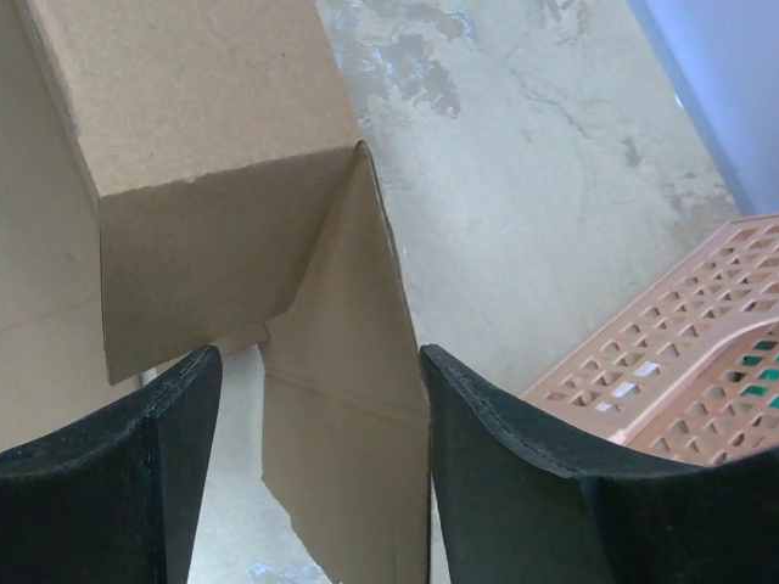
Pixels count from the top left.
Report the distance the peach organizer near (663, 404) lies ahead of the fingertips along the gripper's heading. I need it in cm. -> 4.8 cm from the fingertips.
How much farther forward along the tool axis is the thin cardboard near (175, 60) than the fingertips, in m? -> About 0.041 m along the axis.
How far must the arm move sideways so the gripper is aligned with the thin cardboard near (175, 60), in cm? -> Approximately 3.3 cm left.
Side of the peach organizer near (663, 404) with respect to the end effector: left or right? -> Right for the peach organizer near (663, 404).
